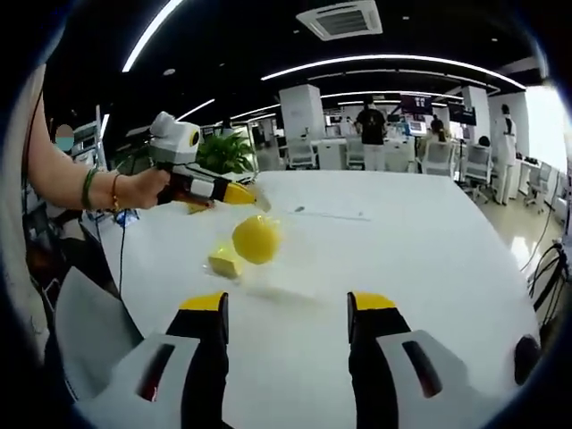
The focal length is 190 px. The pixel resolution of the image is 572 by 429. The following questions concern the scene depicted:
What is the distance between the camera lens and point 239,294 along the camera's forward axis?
13.14 inches

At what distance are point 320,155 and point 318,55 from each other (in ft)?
8.152

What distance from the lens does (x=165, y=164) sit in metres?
0.226

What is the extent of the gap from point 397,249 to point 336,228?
0.185m

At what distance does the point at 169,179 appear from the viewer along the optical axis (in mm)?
230

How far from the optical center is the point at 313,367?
18.4cm

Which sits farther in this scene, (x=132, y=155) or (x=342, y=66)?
(x=132, y=155)

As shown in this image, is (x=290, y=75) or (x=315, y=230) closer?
(x=315, y=230)

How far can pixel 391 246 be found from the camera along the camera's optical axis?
1.284ft

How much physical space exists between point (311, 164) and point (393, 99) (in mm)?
4255

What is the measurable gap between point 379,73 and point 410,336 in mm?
6330

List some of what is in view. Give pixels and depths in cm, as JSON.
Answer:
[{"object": "white table", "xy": [429, 259], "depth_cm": 31.5}, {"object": "yellow ball", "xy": [256, 239], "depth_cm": 27.6}]

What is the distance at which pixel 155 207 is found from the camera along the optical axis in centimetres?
105.6

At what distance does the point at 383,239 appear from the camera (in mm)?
420

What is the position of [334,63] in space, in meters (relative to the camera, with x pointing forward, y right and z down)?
(3.678, 1.233, -3.828)

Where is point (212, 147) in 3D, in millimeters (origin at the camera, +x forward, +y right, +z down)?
(785, -344, -291)

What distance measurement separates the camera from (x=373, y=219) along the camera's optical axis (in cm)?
52.2

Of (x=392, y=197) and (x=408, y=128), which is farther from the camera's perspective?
(x=408, y=128)
